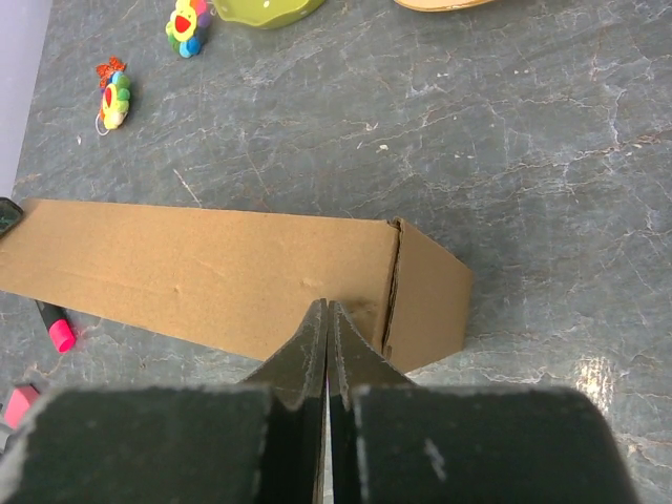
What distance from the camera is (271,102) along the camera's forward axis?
0.42m

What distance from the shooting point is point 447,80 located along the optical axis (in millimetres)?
340

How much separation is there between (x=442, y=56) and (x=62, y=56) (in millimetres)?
588

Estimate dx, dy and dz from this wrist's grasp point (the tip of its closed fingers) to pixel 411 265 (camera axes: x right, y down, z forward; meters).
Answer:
(0.034, -0.016, 0.021)

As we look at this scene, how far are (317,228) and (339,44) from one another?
296 mm

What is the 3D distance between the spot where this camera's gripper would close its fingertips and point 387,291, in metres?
0.02

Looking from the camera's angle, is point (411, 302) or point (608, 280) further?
point (608, 280)

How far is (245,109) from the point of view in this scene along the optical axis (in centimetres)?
43.5

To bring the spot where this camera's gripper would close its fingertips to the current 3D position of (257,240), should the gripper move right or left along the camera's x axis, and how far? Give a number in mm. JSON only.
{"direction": "left", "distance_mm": 31}

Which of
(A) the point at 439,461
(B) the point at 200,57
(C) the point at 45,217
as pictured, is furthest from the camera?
(B) the point at 200,57

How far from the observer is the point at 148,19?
534mm

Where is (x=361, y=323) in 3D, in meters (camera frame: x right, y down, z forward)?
(0.010, 0.025, 0.148)

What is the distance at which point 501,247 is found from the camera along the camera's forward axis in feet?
0.99

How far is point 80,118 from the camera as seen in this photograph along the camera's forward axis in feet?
1.87

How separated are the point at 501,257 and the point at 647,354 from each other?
0.11 m

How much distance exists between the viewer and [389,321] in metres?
0.16

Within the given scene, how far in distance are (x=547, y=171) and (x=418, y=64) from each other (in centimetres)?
14.4

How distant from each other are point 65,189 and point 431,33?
1.677ft

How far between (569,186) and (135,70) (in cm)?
52.5

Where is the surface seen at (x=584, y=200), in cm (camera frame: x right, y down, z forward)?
(17.4, -3.7, 28.4)

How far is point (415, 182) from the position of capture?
0.34 metres

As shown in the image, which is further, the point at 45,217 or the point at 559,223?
the point at 559,223

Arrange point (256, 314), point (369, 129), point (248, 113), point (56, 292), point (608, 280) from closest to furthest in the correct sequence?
point (256, 314), point (56, 292), point (608, 280), point (369, 129), point (248, 113)

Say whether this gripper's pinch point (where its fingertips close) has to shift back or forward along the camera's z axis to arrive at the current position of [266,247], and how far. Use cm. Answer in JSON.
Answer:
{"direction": "forward", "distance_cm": 2.5}

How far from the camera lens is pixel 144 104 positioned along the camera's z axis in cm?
51.2

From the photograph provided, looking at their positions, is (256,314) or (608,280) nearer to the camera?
(256,314)

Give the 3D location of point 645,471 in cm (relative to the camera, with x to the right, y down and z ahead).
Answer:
(19.0, 13.4, 24.9)
